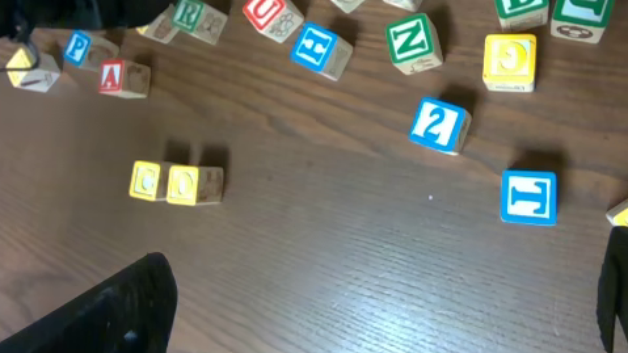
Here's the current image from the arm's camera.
[request] With scissors working down from the picture's top, which of the blue-faced cube located at (441,118) or the yellow cube located at (508,49) do they reach first? Return JSON.
[reply] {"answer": "the yellow cube"}
[request] Suppose a robot must pull the yellow cube located at (508,49), not push it, so it lines up with the image centre. Which side of the yellow cube located at (508,49) should the gripper hold, right or left? Return JSON.
[reply] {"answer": "left"}
